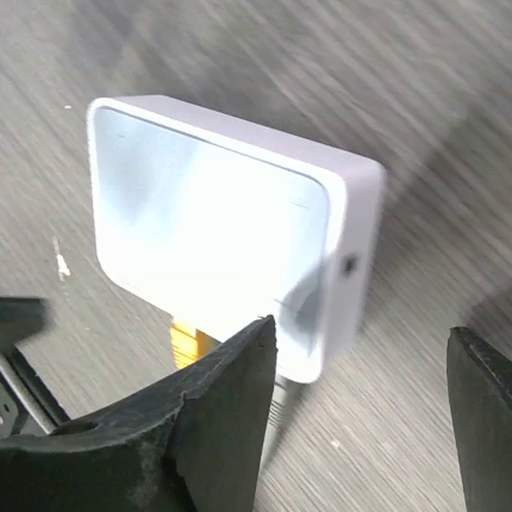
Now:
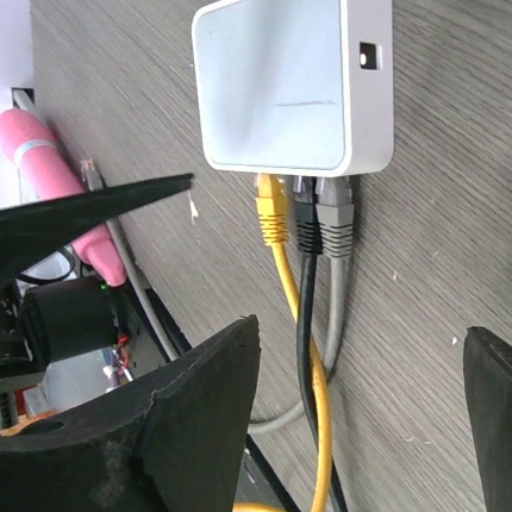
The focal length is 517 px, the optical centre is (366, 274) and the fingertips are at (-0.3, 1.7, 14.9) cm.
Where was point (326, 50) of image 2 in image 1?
[300, 255]
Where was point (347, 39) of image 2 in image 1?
[333, 255]
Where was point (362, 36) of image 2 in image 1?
[347, 252]
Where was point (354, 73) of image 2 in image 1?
[333, 290]
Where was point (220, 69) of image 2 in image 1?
[127, 182]
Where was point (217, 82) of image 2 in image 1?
[121, 194]
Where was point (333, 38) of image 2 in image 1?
[312, 246]
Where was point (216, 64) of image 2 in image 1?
[123, 176]
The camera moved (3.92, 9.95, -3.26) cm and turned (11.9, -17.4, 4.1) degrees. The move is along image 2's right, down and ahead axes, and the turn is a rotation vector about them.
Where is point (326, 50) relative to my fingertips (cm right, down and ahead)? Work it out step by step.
Same point in image 1: (300, 255)
Lens distortion: small
Without the rotation = (300, 255) rotated by (-11.9, 17.4, -4.1) degrees = (462, 363)
Parallax in y = 363 − 50 = 313 px
Pixels from centre = 363 − 274 = 89 px
Depth = (focal length × move down − pixels from centre × move ahead) / parallax = (517 × 9.95 − 89 × (-3.26)) / 313 = (5144.15 − (-290.14)) / 313 = 5434.29 / 313 = 17.4 cm
Right of the camera = (x − centre x) × depth / focal length = (326 − 366) × 17.4 / 517 = -1.3 cm
Down from the camera = (y − centre y) × depth / focal length = (50 − 274) × 17.4 / 517 = -7.5 cm
Offset = (right, down, depth) − fingertips = (-1.3, -7.5, 17.4) − (-0.3, 1.7, 14.9) = (-1.0, -9.2, 2.5) cm
Would the fingertips close on that exact spot? no
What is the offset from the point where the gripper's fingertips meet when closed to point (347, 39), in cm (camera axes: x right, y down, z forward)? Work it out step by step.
Same point in image 1: (333, 255)
Lens distortion: small
Without the rotation = (333, 255) rotated by (-11.9, 17.4, -4.1) degrees = (496, 362)
Parallax in y = 362 − 39 = 323 px
Pixels from centre = 362 − 274 = 88 px
Depth = (focal length × move down − pixels from centre × move ahead) / parallax = (517 × 9.95 − 88 × (-3.26)) / 323 = (5144.15 − (-286.88)) / 323 = 5431.03 / 323 = 16.8 cm
Right of the camera = (x − centre x) × depth / focal length = (347 − 366) × 16.8 / 517 = -0.6 cm
Down from the camera = (y − centre y) × depth / focal length = (39 − 274) × 16.8 / 517 = -7.6 cm
Offset = (right, down, depth) − fingertips = (-0.6, -7.6, 16.8) − (-0.3, 1.7, 14.9) = (-0.3, -9.3, 1.9) cm
Would the fingertips close on that exact spot? no
